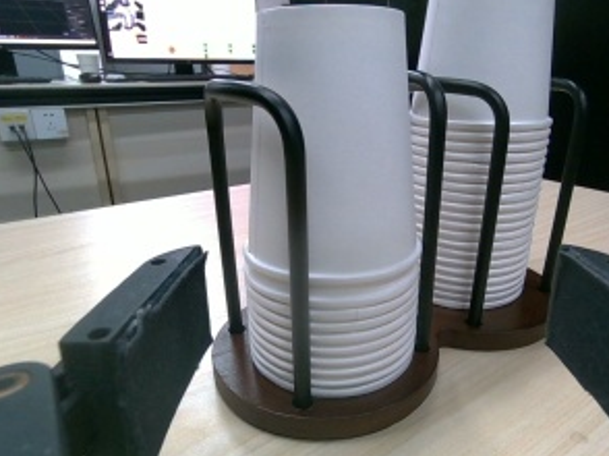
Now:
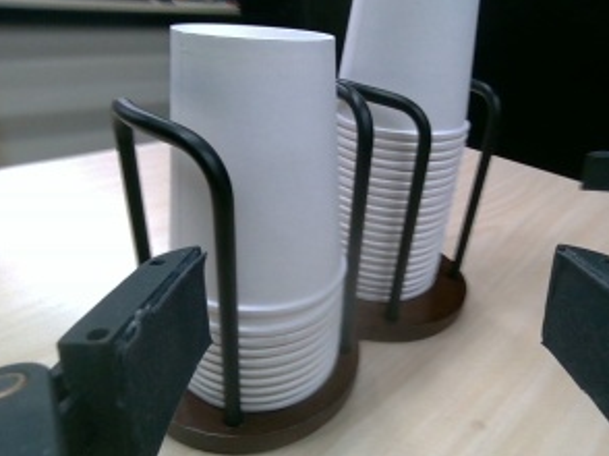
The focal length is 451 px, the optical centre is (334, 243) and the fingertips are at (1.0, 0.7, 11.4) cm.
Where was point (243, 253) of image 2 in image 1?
[315, 218]
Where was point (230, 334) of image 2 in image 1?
[301, 305]
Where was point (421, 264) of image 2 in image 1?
[506, 268]
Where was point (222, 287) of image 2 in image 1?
[293, 251]
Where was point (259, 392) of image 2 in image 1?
[331, 374]
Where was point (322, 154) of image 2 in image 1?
[392, 118]
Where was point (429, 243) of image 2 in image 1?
[514, 245]
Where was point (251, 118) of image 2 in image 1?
[324, 81]
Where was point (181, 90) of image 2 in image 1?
[263, 64]
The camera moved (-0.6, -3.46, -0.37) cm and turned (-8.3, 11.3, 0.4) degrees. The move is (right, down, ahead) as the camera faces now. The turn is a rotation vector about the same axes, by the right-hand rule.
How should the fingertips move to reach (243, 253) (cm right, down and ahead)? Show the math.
In image 1: (315, 218)
Lens distortion: small
Corrected for the turn = (315, 218) rotated by (8.3, -11.3, -0.4) degrees = (222, 150)
Disparity in y = 150 - 253 = -103 px
Pixels from centre = 150 - 243 = -93 px
Depth = (focal length · move down - pixels from centre · move ahead) / disparity = (451 · (-3.46) - (-93) · (-0.37)) / (-103) = (-1560.46 - 34.41) / (-103) = -1594.87 / (-103) = 15.5 cm
Right of the camera = (x - centre x) · depth / focal length = (243 - 334) · 15.5 / 451 = -3.1 cm
Down from the camera = (y - centre y) · depth / focal length = (253 - 243) · 15.5 / 451 = 0.3 cm
Offset = (right, down, depth) - fingertips = (-3.1, 0.3, 15.5) - (1.0, 0.7, 11.4) = (-4.1, -0.4, 4.1) cm
Between the fingers? no
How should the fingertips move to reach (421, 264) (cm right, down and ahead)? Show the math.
In image 1: (506, 268)
Lens distortion: small
Corrected for the turn = (506, 268) rotated by (8.3, -11.3, -0.4) degrees = (410, 202)
Disparity in y = 202 - 264 = -62 px
Pixels from centre = 202 - 243 = -41 px
Depth = (focal length · move down - pixels from centre · move ahead) / disparity = (451 · (-3.46) - (-41) · (-0.37)) / (-62) = (-1560.46 - 15.17) / (-62) = -1575.63 / (-62) = 25.4 cm
Right of the camera = (x - centre x) · depth / focal length = (421 - 334) · 25.4 / 451 = 4.9 cm
Down from the camera = (y - centre y) · depth / focal length = (264 - 243) · 25.4 / 451 = 1.2 cm
Offset = (right, down, depth) - fingertips = (4.9, 1.2, 25.4) - (1.0, 0.7, 11.4) = (3.9, 0.5, 14.0) cm
Between the fingers? no
